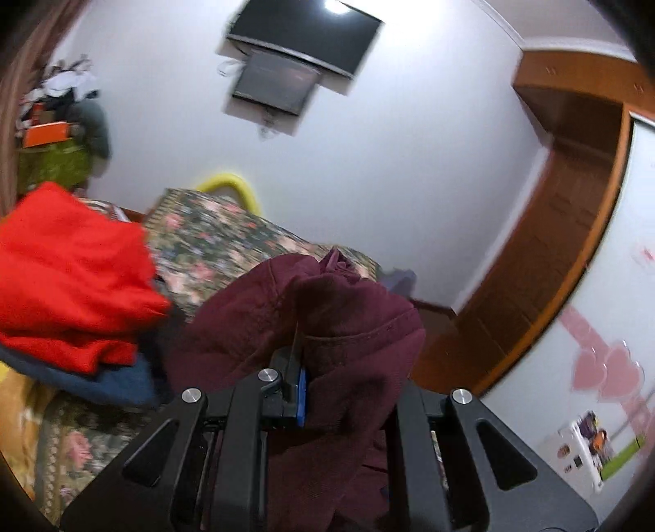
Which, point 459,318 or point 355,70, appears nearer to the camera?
point 355,70

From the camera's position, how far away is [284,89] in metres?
0.995

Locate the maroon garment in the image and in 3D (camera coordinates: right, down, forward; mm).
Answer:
(327, 327), at (0, 22, 85)

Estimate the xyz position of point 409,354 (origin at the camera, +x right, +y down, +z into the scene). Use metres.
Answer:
(0.029, 0.032, 0.084)

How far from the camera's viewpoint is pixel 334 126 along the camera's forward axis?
3.979ft

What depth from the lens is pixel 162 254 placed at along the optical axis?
1.454 feet

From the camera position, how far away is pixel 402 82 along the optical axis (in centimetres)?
111.9

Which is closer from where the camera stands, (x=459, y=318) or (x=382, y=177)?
(x=382, y=177)

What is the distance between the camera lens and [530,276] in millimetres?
1519

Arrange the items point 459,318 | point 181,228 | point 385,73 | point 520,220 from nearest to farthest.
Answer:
point 181,228
point 385,73
point 520,220
point 459,318

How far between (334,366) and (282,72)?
1321 millimetres

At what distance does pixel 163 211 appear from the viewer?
0.494 meters

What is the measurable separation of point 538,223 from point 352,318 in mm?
2271

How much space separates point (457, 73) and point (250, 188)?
4.957 ft

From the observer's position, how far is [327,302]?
8.9 centimetres

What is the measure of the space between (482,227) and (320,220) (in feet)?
4.411

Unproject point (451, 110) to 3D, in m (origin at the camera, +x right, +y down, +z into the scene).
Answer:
(0.782, -0.987, 1.242)

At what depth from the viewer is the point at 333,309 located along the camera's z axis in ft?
0.289
